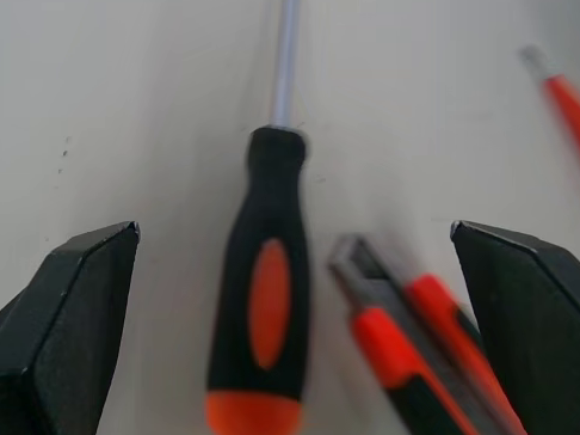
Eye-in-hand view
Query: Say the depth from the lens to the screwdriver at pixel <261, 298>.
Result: 4.5 inches or so.
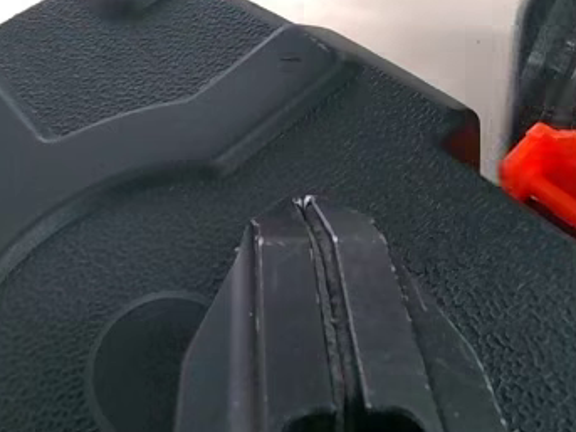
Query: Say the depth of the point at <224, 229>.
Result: 4.1 inches or so.
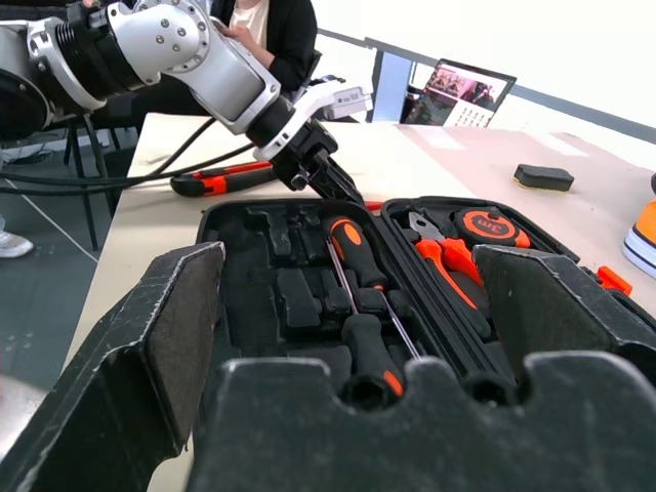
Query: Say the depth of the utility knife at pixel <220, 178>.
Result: 15.7 inches or so.
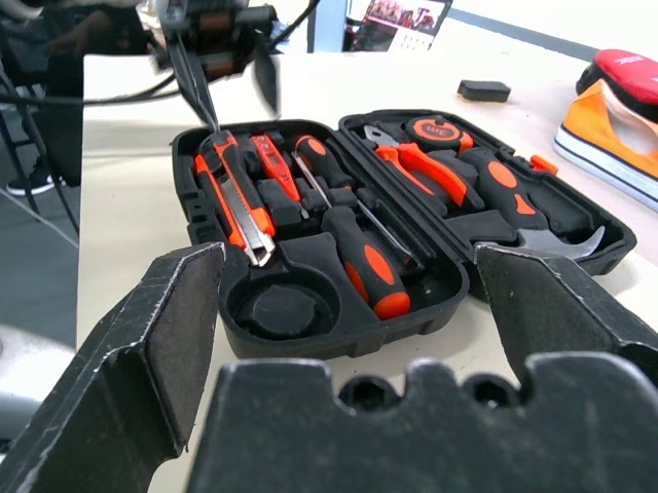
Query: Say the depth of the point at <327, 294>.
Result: 8.9 inches or so.
